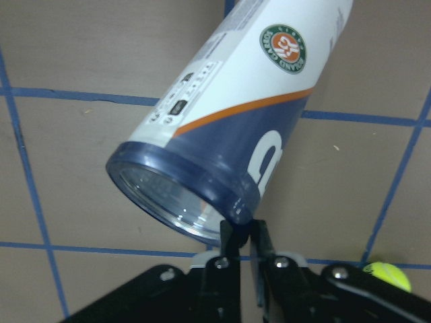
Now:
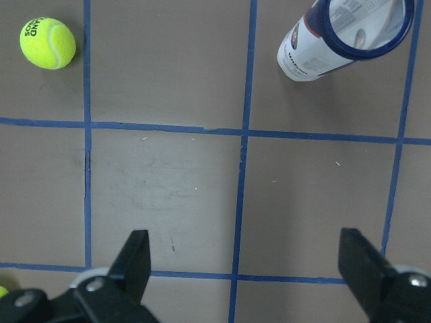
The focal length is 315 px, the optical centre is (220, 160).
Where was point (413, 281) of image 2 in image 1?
on the gripper
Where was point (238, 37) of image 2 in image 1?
out of view
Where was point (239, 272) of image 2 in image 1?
hidden
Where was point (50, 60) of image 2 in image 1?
out of view
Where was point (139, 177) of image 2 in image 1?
[87, 156]
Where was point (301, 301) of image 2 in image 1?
hidden
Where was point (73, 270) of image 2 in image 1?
[30, 247]
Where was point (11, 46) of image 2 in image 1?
out of view
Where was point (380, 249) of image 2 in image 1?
[368, 234]
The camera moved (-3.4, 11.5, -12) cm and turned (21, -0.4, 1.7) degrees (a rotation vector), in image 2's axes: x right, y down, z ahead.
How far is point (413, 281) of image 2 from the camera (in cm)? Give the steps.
Match in image 1: it moves with the camera, so can't triangulate
Depth by eye ≈ 9.8 cm
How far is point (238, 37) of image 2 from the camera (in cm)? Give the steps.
Match in image 1: out of view, so can't triangulate
Depth by eye ≈ 45.6 cm
